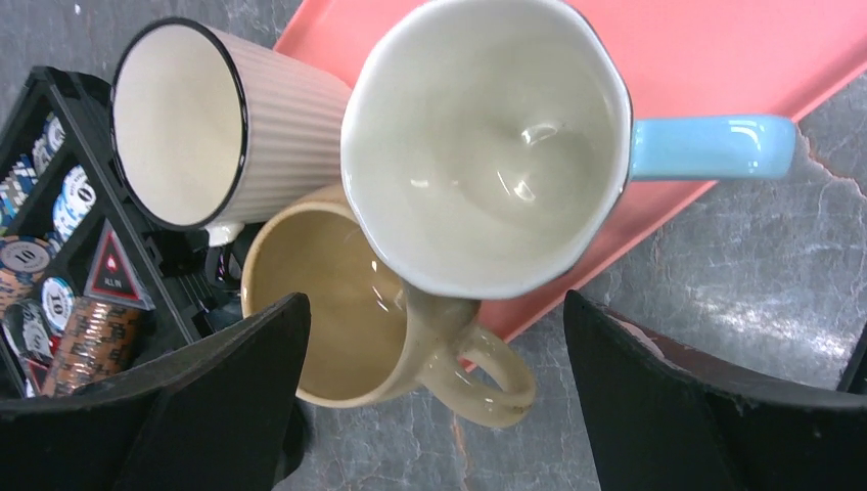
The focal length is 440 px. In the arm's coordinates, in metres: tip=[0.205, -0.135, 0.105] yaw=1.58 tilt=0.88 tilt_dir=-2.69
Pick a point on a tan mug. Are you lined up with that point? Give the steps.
Tan mug: pixel (359, 299)
Spot straight below the gripper: (517, 263)
Gap right in the image: about -0.081 m
Gap up in the image: about -0.022 m
Image right, in the arm's axes = (cos(yaw), sin(yaw)) = (cos(1.58), sin(1.58)) = (-0.009, 1.000)
Image up, in the arm's axes = (-sin(yaw), cos(yaw)) = (-1.000, -0.009)
Move = gap right * image right + gap up * image up = -0.081 * (-0.009, 1.000) + (-0.022) * (-1.000, -0.009) = (0.023, -0.081) m
Target = tip + move = (0.205, -0.135) + (0.023, -0.081) = (0.228, -0.216) m
Length of the move = sqrt(0.023^2 + (-0.081)^2) = 0.084 m
Lined up (within 0.02 m)? 0.084 >= 0.02, so no
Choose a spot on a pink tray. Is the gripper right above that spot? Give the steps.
Pink tray: pixel (741, 55)
Spot straight below the gripper: (517, 263)
Gap right in the image: about 0.095 m
Gap up in the image: about 0.092 m
Image right, in the arm's axes = (cos(yaw), sin(yaw)) = (cos(1.58), sin(1.58)) = (-0.009, 1.000)
Image up, in the arm's axes = (-sin(yaw), cos(yaw)) = (-1.000, -0.009)
Move = gap right * image right + gap up * image up = 0.095 * (-0.009, 1.000) + 0.092 * (-1.000, -0.009) = (-0.093, 0.094) m
Target = tip + move = (0.205, -0.135) + (-0.093, 0.094) = (0.112, -0.041) m
Length of the move = sqrt((-0.093)^2 + 0.094^2) = 0.132 m
Lined up (within 0.02 m)? 0.132 >= 0.02, so no
